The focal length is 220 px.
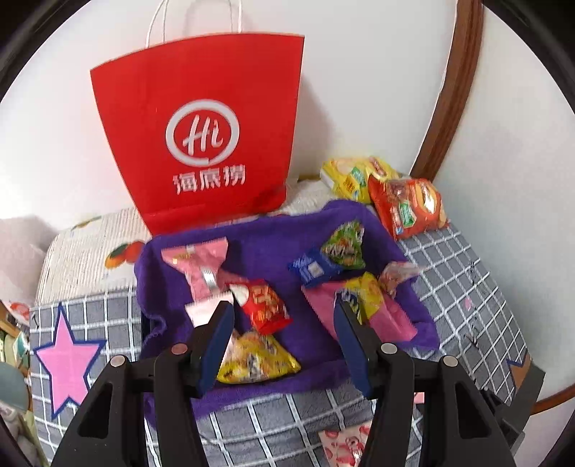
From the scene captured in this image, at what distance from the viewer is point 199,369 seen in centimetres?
6.7

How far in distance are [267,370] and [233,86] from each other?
0.28 metres

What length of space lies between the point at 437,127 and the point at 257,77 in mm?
538

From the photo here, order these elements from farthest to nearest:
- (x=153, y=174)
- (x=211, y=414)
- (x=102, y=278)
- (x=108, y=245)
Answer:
(x=108, y=245) → (x=102, y=278) → (x=153, y=174) → (x=211, y=414)

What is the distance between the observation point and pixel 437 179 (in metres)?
0.53

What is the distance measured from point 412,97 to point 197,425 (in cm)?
70.7

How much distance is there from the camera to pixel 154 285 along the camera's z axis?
238 millimetres

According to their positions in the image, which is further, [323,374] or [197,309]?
[197,309]

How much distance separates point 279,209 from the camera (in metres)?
0.37

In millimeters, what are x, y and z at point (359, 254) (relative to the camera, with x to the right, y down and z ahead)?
(101, 6, 283)

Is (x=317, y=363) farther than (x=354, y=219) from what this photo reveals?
No

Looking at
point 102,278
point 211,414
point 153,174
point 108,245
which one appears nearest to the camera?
point 211,414

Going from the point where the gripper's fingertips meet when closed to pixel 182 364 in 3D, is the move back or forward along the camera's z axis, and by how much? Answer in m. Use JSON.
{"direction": "back", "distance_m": 0.064}

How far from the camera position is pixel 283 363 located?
20.2cm

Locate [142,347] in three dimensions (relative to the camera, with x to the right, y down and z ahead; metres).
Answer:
(-0.141, 0.098, 0.172)

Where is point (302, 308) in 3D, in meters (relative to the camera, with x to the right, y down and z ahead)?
(0.023, 0.071, 0.261)

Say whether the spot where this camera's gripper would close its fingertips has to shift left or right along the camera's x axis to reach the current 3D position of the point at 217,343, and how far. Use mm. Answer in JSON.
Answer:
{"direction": "left", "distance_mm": 28}

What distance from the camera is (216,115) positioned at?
198 mm

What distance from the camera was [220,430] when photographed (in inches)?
6.53

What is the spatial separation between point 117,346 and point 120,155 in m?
0.23

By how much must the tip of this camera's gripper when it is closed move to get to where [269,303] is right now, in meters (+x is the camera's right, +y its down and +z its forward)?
(-0.015, 0.024, 0.104)

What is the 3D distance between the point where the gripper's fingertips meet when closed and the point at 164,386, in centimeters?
8.7

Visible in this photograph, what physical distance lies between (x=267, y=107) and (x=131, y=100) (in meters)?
0.15

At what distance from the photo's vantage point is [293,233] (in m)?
0.31

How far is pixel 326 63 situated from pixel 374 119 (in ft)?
0.60

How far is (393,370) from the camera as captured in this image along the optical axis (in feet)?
0.20
